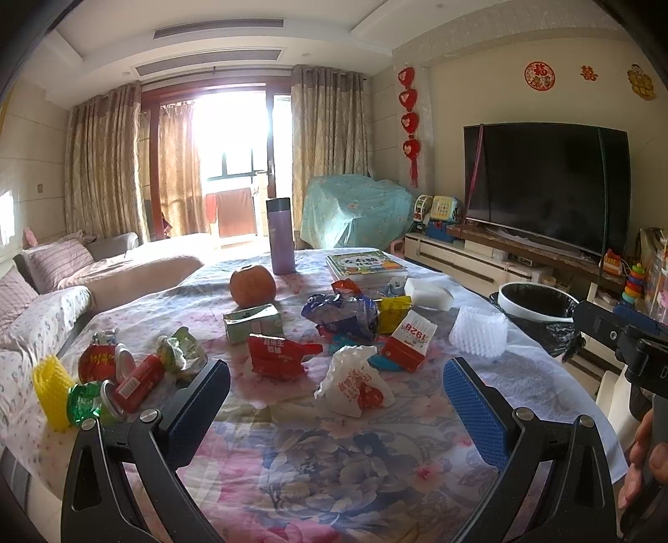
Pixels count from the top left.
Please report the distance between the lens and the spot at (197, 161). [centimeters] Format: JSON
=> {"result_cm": 279.7}
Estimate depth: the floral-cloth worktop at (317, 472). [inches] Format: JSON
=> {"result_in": 7.5}
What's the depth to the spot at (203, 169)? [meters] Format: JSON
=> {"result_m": 2.887}
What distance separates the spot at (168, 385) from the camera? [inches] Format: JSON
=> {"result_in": 11.0}
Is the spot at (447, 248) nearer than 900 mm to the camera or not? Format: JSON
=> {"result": false}
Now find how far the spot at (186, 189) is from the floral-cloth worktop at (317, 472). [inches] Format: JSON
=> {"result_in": 142.5}
